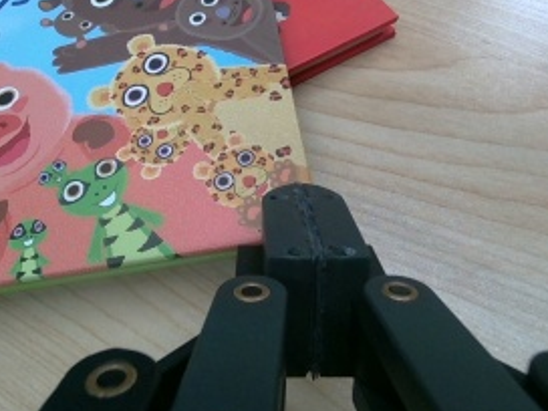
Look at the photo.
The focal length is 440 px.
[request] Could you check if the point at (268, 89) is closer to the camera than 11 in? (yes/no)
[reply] Yes.
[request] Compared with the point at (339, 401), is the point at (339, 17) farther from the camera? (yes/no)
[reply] Yes.
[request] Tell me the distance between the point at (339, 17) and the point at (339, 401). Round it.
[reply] 5 in.
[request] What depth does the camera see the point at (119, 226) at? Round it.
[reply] 5 in.
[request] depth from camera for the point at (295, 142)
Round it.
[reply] 5 in.
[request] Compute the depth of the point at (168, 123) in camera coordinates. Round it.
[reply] 5 in.
